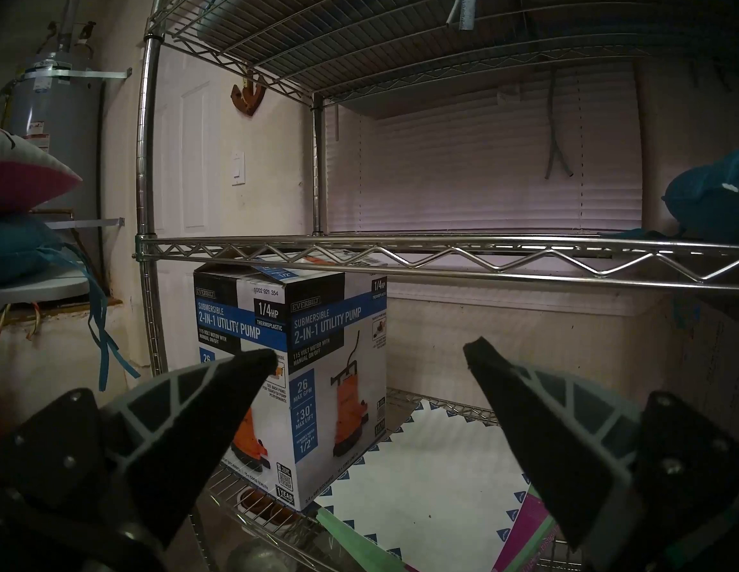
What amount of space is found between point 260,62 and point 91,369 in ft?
6.480

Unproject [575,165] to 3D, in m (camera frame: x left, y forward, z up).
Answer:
(-0.452, 0.622, 0.261)

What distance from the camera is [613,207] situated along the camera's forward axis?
598 mm

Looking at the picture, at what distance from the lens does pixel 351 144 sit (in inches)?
36.42

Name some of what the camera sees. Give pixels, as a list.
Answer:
- shelf (407, 252)
- cushion (4, 168)

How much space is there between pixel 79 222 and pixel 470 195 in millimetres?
1913

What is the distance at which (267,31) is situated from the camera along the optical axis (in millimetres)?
457

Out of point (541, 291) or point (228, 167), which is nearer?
point (541, 291)

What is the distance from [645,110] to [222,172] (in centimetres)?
124.6

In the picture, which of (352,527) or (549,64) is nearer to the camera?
(352,527)

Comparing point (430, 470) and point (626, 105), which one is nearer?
point (430, 470)

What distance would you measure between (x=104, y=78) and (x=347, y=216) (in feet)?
6.010

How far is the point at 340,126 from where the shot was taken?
0.930 metres

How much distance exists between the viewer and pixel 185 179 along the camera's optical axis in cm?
126.5

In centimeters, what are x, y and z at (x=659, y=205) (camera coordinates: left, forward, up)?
(-56.7, 51.3, 15.3)

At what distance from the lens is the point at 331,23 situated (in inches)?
17.78

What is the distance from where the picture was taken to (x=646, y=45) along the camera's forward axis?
39.8cm

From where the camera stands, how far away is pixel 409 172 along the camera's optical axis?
840 millimetres
